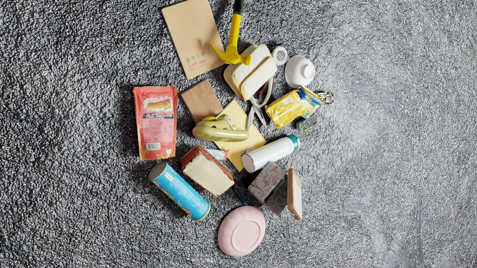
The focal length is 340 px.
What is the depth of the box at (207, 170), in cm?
105.0
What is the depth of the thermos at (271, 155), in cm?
118.0
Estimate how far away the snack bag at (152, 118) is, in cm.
96.5
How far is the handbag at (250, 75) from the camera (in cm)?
108.8
